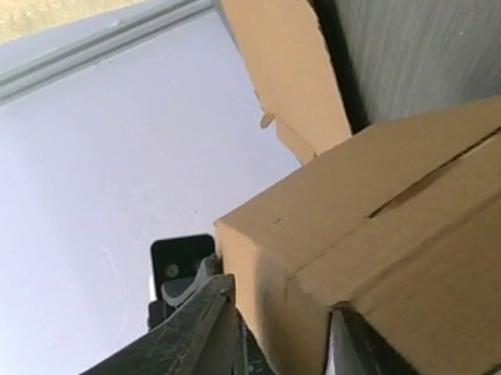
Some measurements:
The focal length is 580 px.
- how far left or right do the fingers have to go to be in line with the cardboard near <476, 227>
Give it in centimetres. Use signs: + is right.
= +4.1
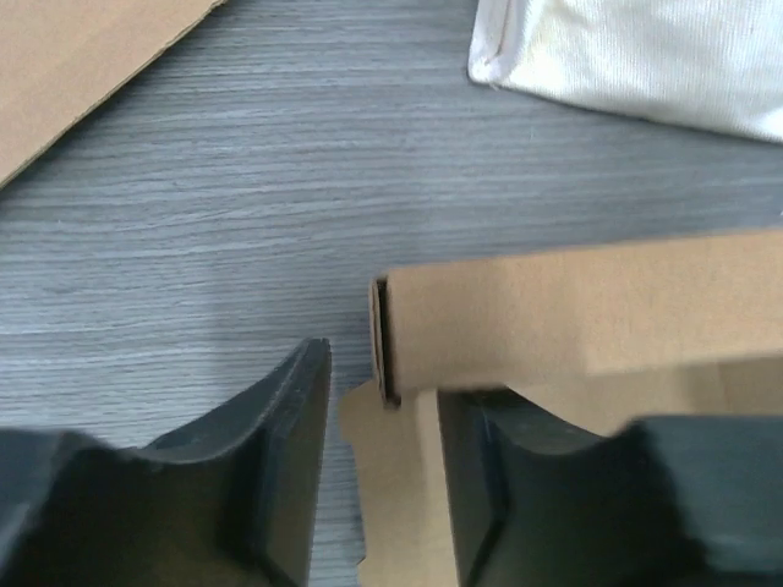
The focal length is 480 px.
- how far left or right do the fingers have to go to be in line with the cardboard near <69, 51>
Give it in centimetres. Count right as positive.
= -11.1
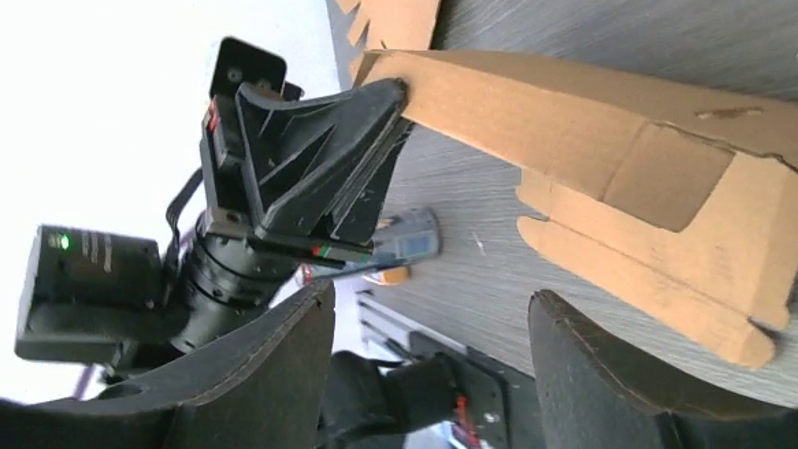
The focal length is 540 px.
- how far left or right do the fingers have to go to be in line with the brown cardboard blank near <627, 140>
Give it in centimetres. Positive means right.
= +4.9
